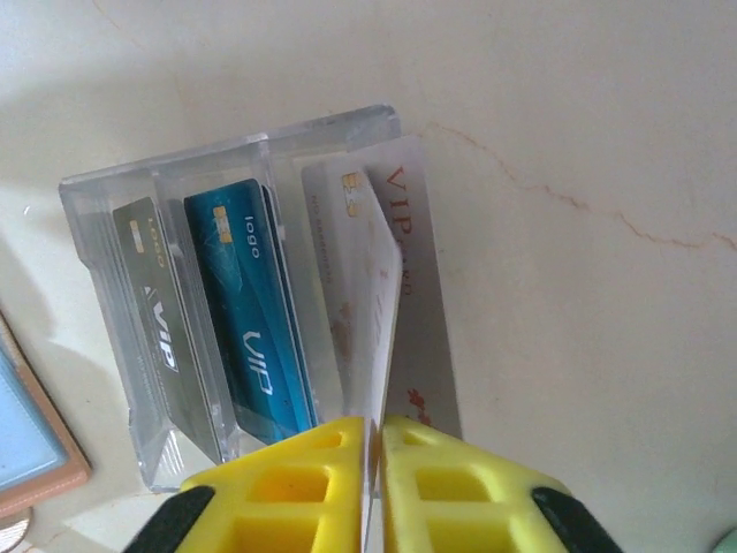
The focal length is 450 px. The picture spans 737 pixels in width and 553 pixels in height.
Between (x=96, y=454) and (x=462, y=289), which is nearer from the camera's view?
(x=462, y=289)

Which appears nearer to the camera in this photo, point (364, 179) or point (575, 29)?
point (364, 179)

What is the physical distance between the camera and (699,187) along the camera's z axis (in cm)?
15.5

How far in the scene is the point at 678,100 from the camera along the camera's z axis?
5.91 inches

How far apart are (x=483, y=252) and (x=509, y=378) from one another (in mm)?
50

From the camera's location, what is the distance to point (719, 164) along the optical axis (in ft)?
0.50

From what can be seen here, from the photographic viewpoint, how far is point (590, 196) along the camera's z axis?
15.8 cm

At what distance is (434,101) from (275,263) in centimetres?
8.5

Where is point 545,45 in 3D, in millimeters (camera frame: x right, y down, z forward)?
(60, -77, 150)

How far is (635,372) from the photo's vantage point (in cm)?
16.9

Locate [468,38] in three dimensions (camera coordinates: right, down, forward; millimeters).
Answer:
(34, -80, 152)

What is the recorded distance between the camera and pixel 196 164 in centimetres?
13.4

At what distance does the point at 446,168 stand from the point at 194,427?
4.88 inches

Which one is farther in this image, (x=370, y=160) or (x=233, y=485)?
(x=370, y=160)

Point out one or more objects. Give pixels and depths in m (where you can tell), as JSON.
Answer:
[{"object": "blue card", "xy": [248, 312], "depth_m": 0.129}, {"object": "dark card", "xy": [151, 300], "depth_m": 0.151}, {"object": "white credit card", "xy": [363, 265]}]

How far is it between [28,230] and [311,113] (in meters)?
0.12

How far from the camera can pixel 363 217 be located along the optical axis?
111 millimetres

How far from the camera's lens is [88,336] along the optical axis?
186 mm
